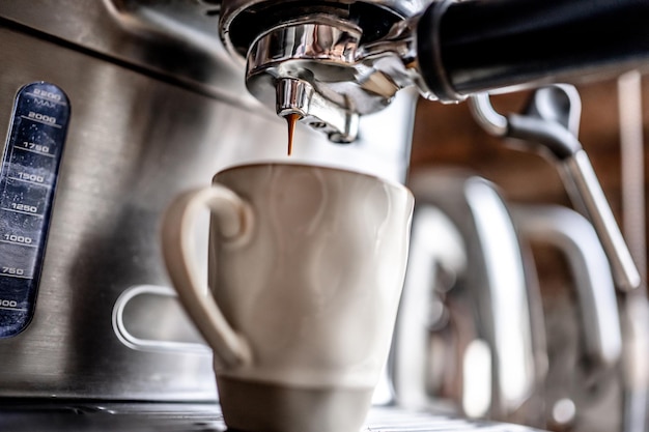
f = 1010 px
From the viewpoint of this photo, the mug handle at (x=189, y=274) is 0.364 m away.
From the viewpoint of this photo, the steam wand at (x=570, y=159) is 0.554 m away.
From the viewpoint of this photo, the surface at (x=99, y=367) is 0.442 m away.
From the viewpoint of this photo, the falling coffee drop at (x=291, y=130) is 0.425 m away.
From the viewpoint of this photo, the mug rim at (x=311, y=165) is 0.392 m away.
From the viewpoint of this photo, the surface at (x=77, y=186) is 0.443 m away.
